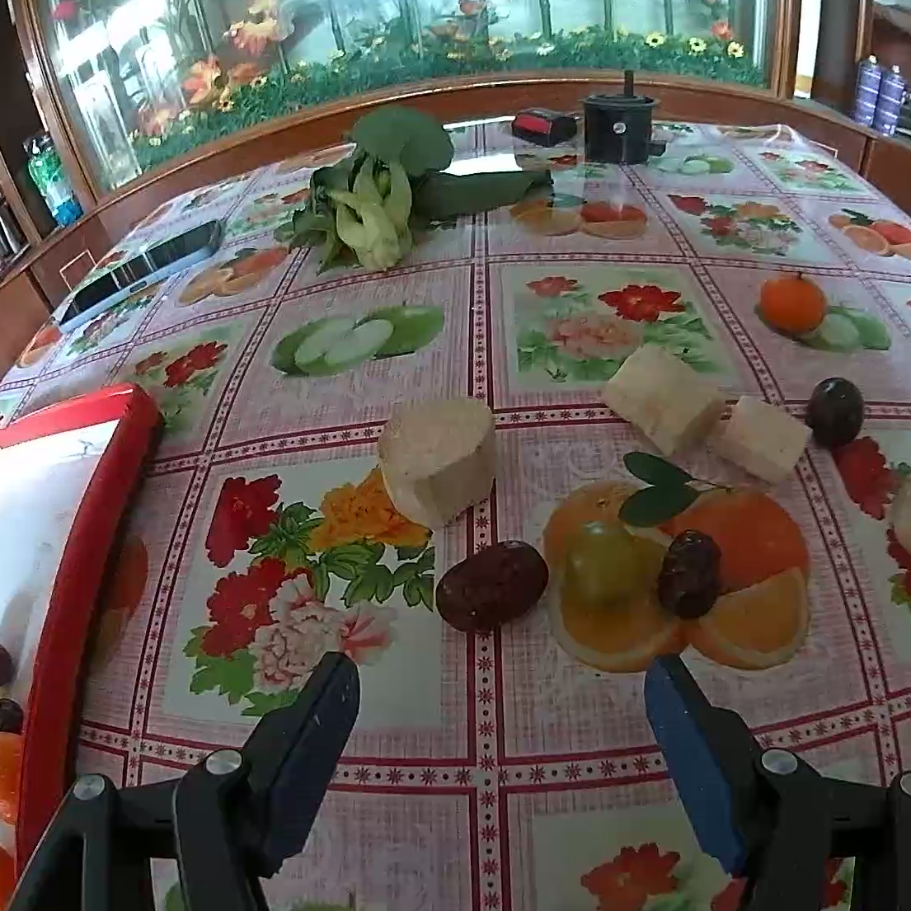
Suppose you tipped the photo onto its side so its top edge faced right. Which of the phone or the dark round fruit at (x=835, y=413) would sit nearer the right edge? The phone.
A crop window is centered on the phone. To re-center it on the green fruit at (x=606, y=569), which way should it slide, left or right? Right.
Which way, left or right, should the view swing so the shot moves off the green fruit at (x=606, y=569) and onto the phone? Left.
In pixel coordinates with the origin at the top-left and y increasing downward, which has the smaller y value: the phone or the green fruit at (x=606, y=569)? The phone.
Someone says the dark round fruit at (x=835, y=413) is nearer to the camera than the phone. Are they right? Yes.
